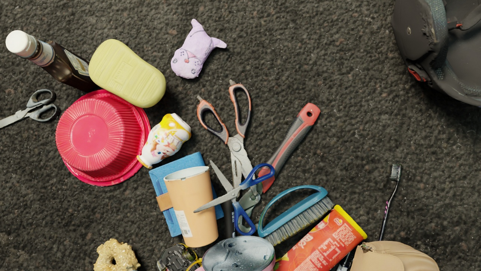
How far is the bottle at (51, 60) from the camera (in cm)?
60.6
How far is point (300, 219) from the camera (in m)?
0.582
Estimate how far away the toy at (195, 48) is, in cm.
66.4
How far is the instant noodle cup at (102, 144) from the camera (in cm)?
65.6
